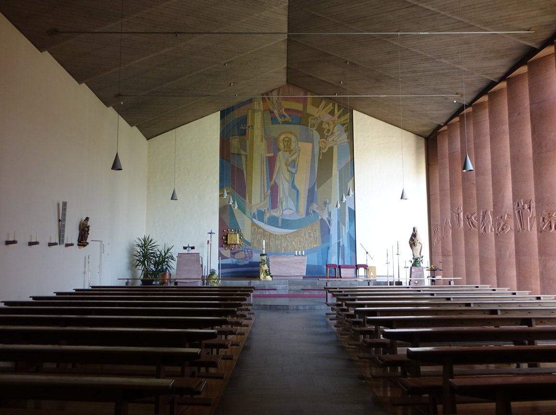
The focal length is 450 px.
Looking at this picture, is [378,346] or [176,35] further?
[176,35]

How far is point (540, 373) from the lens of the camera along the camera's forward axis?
382cm

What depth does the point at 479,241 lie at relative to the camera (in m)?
11.4

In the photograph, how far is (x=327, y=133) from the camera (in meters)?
15.6

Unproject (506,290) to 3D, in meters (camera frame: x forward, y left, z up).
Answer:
(7.65, -3.90, -1.41)

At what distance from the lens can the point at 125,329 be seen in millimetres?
3133

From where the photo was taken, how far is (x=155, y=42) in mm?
9476

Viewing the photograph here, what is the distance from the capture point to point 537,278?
9.04 meters

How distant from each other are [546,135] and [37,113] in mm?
9369

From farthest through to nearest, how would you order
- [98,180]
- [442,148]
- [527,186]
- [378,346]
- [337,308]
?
[442,148] → [98,180] → [527,186] → [337,308] → [378,346]

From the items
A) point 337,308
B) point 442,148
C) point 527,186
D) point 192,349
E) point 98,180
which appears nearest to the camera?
point 192,349

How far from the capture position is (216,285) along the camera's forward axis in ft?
36.4

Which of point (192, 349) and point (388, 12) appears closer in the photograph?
point (192, 349)

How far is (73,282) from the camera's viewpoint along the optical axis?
9499mm

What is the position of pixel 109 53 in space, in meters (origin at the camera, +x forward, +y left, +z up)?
(9.16, 3.44, 3.15)

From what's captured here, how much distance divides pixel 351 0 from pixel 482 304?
6.34 m

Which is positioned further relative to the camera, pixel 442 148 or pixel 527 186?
pixel 442 148

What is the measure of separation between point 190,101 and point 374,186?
670 cm

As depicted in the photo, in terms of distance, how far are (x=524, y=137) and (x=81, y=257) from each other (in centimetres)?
989

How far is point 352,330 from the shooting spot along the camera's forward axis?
5.36 meters

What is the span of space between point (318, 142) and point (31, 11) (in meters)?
10.0

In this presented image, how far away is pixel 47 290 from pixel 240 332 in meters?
3.95

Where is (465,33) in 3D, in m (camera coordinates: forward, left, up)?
(8.96, -3.75, 3.49)
